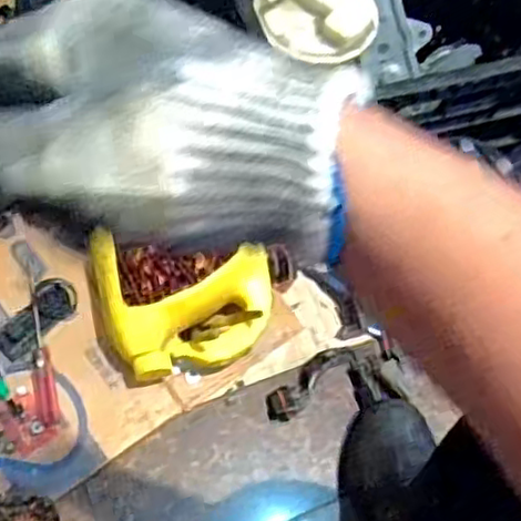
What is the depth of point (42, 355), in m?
0.812
